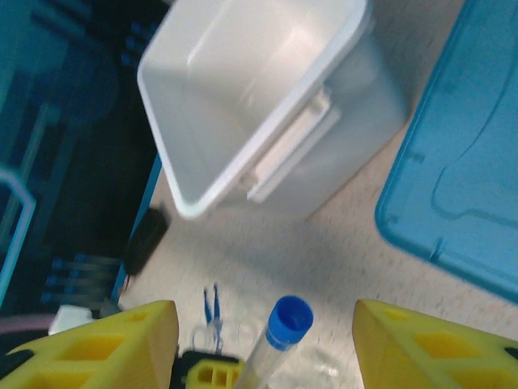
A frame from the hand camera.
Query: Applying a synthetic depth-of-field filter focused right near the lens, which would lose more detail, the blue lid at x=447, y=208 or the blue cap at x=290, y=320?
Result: the blue lid
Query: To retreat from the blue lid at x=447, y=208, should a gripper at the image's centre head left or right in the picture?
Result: left
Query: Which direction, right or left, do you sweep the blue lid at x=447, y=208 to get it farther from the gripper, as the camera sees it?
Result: right
